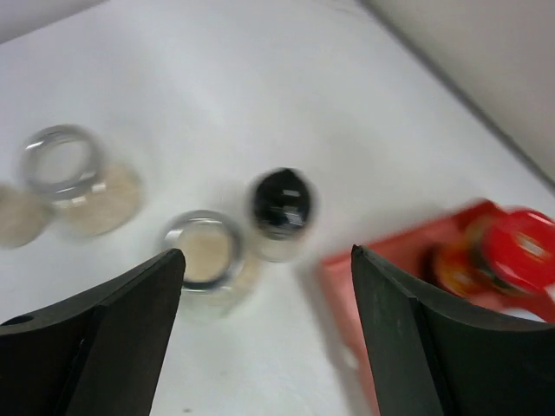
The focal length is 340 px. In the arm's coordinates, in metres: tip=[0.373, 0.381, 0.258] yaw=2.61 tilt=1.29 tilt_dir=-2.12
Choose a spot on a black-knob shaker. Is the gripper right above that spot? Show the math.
Black-knob shaker: at (281, 211)
Where the gripper would land: (260, 316)
Gap right in the image ≈ 0.013 m
Gap up in the image ≈ 0.066 m
Image right, in the arm's axes = (cos(yaw), sin(yaw)) = (cos(2.61), sin(2.61)) = (-0.862, 0.507)
Image up, in the arm's axes = (-sin(yaw), cos(yaw)) = (-0.507, -0.862)
Move = gap right × image right + gap up × image up = 0.013 × (-0.862, 0.507) + 0.066 × (-0.507, -0.862) = (-0.045, -0.050) m
Goal = tip + move = (0.373, 0.381) + (-0.045, -0.050) = (0.328, 0.331) m
Distance to move = √((-0.045)² + (-0.050)²) = 0.067 m
Lined up (within 0.02 m)? 0.067 ≥ 0.02, so no
